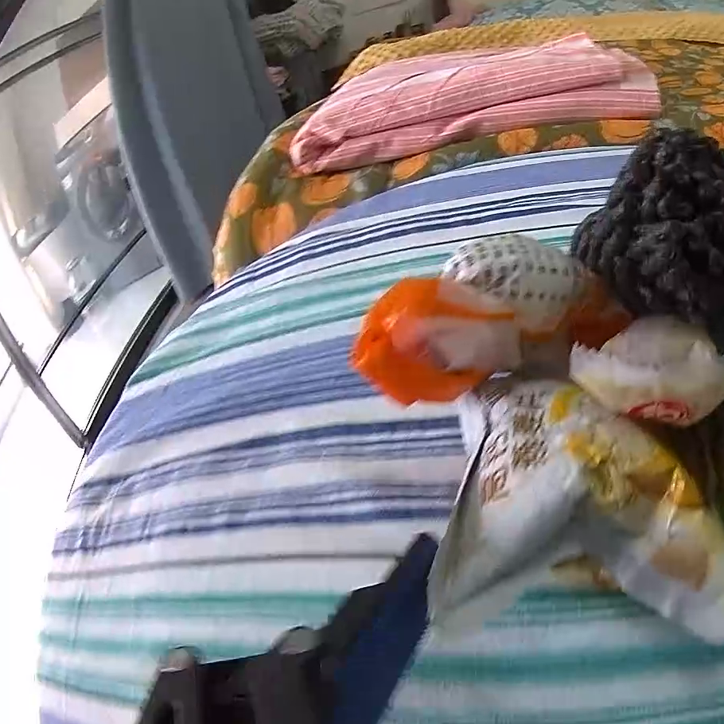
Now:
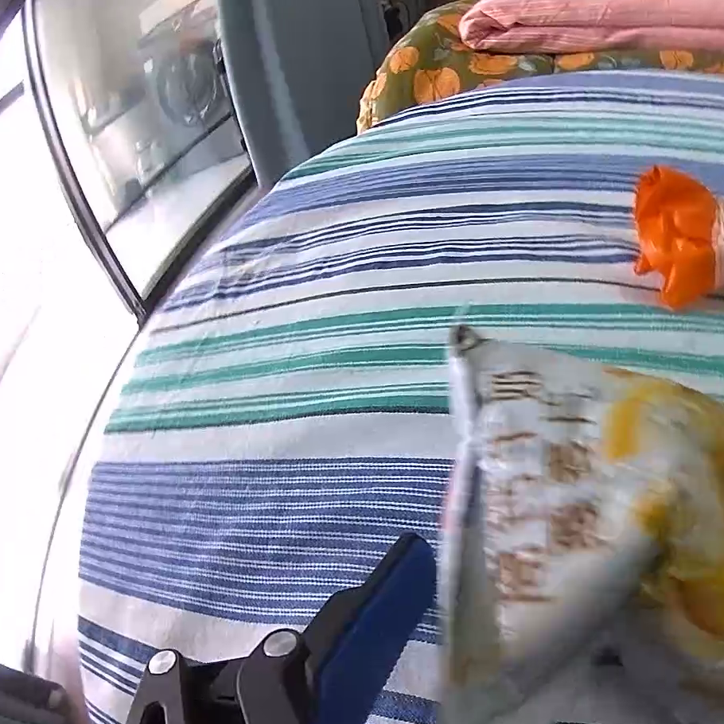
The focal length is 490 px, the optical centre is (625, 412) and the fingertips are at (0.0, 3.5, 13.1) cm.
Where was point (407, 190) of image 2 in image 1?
[205, 418]
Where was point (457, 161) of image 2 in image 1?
[255, 361]
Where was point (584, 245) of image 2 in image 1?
[342, 497]
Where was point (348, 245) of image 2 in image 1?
[162, 497]
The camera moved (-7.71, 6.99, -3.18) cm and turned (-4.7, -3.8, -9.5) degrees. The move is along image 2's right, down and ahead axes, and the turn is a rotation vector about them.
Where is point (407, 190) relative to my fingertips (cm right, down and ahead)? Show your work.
Same point in image 1: (205, 418)
Lens distortion: too large to triangulate
Estimated depth ≈ 22.1 cm
Right of the camera ≈ -11.5 cm
Down from the camera ≈ -11.7 cm
From the fingertips = (right, down, depth) − fingertips = (-11.5, -11.7, 22.1) − (0.0, 3.5, 13.1) = (-11.5, -15.2, 9.0) cm
Between the fingers? no
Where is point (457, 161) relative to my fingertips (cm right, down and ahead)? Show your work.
Same point in image 1: (255, 361)
Lens distortion: too large to triangulate
Estimated depth ≈ 24.1 cm
Right of the camera ≈ -9.6 cm
Down from the camera ≈ -14.3 cm
From the fingertips = (right, down, depth) − fingertips = (-9.6, -14.3, 24.1) − (0.0, 3.5, 13.1) = (-9.6, -17.8, 11.0) cm
Between the fingers? no
